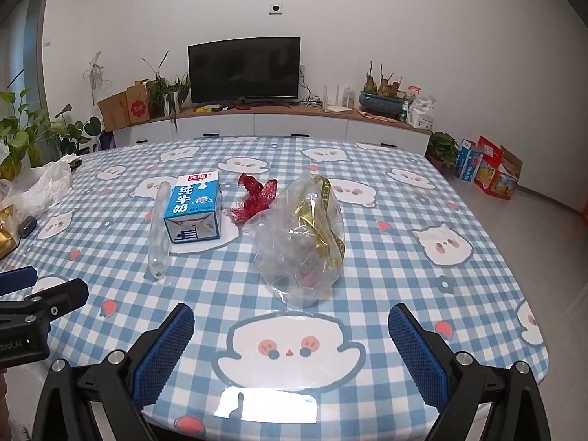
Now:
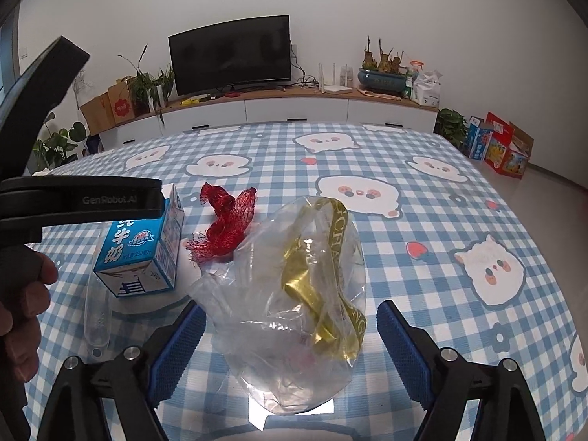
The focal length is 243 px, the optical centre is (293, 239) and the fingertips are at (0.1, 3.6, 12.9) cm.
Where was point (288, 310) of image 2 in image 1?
[300, 227]
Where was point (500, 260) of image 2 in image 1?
[450, 239]
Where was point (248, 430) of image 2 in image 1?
[270, 317]
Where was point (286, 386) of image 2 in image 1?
[298, 284]
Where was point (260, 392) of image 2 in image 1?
[280, 292]
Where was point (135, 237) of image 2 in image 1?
[197, 199]
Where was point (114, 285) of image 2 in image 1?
[174, 232]
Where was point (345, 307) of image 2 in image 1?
[333, 235]
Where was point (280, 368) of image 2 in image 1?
[294, 271]
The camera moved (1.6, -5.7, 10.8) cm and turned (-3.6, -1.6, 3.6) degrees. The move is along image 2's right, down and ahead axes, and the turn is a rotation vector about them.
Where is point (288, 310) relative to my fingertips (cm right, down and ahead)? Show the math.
In image 1: (300, 227)
Lens distortion: small
Corrected for the turn = (300, 227) rotated by (3.6, 1.6, -3.6) degrees = (306, 211)
Disparity in y = 211 - 310 = -99 px
Pixels from centre = 211 - 239 = -28 px
Depth = (focal length · move down - pixels from centre · move ahead) / disparity = (243 · (-5.7) - (-28) · 10.8) / (-99) = (-1385.1 - (-302.4)) / (-99) = -1082.7 / (-99) = 10.9 cm
Right of the camera = (x - centre x) · depth / focal length = (288 - 293) · 10.9 / 243 = -0.2 cm
Down from the camera = (y - centre y) · depth / focal length = (310 - 239) · 10.9 / 243 = 3.2 cm
Offset = (right, down, depth) - fingertips = (-0.2, 3.2, 10.9) - (0.1, 3.6, 12.9) = (-0.3, -0.4, -2.0) cm
Between the fingers? yes
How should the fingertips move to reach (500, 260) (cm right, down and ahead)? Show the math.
In image 1: (450, 239)
Lens distortion: too large to triangulate
Depth by eye ≈ 19.4 cm
Right of the camera ≈ 22.7 cm
Down from the camera ≈ 2.2 cm
Offset = (right, down, depth) - fingertips = (22.7, 2.2, 19.4) - (0.1, 3.6, 12.9) = (22.6, -1.4, 6.5) cm
Between the fingers? no
